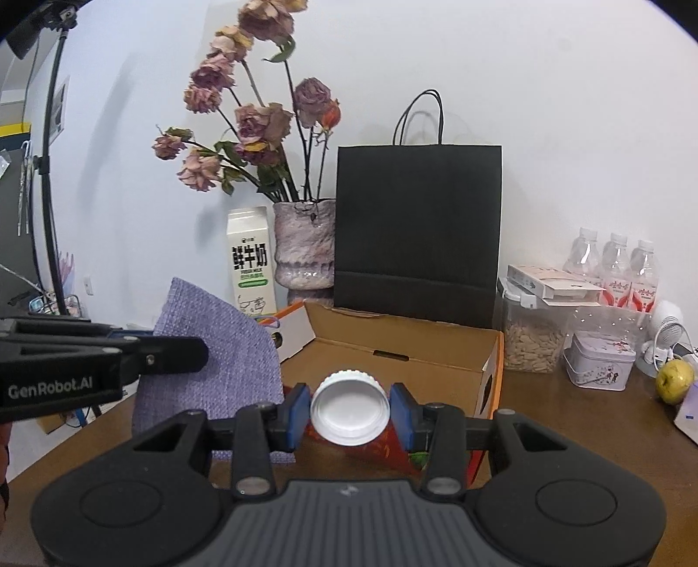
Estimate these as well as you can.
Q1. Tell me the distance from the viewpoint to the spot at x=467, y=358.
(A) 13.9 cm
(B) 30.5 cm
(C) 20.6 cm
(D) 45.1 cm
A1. D

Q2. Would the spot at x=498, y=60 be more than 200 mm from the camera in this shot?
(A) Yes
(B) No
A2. A

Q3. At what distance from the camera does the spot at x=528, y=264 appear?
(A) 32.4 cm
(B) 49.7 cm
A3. B

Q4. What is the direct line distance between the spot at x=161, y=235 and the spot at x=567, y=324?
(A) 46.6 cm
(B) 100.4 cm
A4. B

